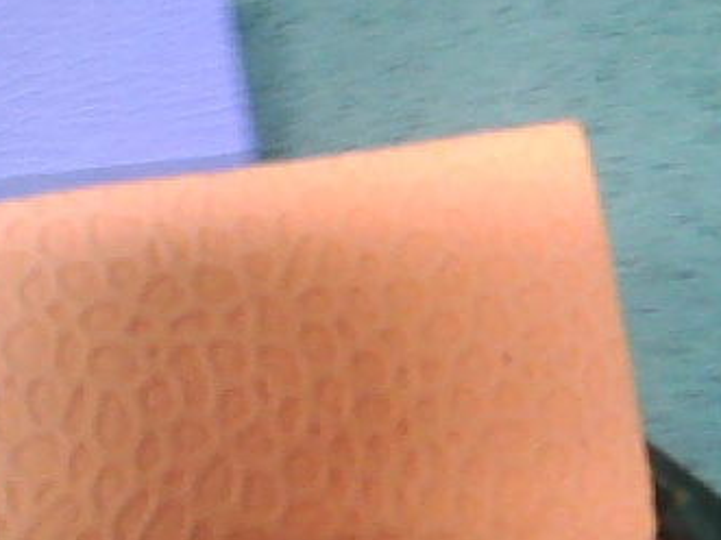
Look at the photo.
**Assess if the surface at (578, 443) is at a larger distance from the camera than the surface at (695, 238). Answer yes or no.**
no

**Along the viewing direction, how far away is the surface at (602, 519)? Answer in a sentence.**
The range from the camera to the surface at (602, 519) is 8.7 cm.

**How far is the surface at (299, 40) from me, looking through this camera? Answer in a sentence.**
The surface at (299, 40) has a depth from the camera of 28.6 cm.

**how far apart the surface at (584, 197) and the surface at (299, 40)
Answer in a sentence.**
Taking depth into account, the surface at (584, 197) and the surface at (299, 40) are 20.5 cm apart.

